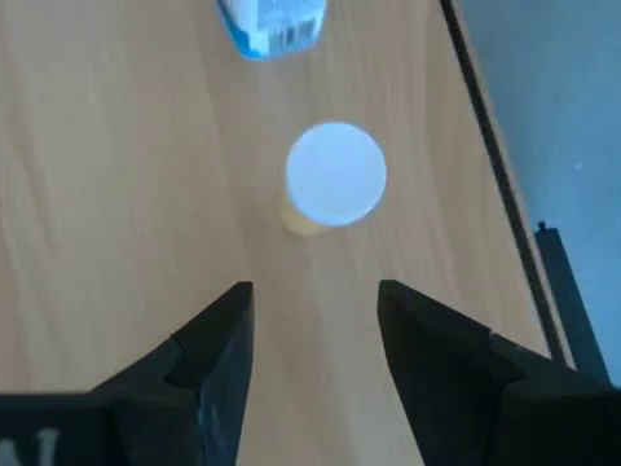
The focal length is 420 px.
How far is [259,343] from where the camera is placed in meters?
0.157

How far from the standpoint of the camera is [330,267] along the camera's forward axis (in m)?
0.163

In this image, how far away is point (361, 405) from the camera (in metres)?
0.159

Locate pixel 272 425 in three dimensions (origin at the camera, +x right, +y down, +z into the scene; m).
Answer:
(-0.015, 0.072, 0.155)

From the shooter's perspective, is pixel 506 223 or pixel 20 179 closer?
pixel 20 179

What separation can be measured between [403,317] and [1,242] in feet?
0.492

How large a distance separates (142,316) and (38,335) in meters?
0.040

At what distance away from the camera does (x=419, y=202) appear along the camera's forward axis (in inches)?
6.68

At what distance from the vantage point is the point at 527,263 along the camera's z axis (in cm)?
17.9

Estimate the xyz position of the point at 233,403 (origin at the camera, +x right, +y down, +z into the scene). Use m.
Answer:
(-0.014, 0.031, 0.076)

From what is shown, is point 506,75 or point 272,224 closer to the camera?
point 272,224

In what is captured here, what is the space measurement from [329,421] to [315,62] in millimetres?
141

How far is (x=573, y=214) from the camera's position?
0.906 m

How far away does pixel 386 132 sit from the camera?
6.72 inches

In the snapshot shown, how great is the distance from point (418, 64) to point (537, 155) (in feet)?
2.857

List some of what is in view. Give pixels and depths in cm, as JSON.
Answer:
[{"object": "small white-capped yellowish bottle", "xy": [335, 175], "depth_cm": 10.5}]

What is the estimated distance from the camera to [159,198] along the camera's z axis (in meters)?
0.157

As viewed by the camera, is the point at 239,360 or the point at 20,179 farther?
the point at 20,179
